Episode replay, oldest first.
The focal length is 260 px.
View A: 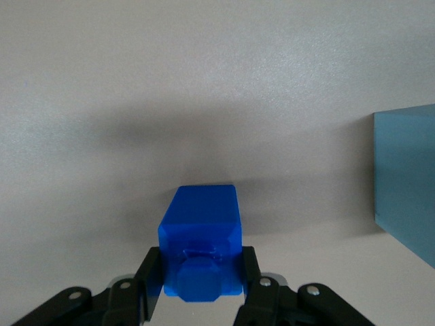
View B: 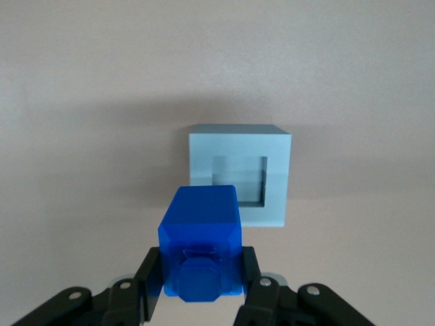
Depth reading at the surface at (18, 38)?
28.1cm

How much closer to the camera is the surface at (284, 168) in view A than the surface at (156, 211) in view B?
12.7cm

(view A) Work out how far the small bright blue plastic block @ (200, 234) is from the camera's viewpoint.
13.5cm

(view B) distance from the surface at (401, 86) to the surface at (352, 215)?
16.4cm

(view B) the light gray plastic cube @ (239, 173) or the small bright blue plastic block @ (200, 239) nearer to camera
the small bright blue plastic block

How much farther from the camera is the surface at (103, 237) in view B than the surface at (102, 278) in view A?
11.4cm

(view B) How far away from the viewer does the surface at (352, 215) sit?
33.2cm

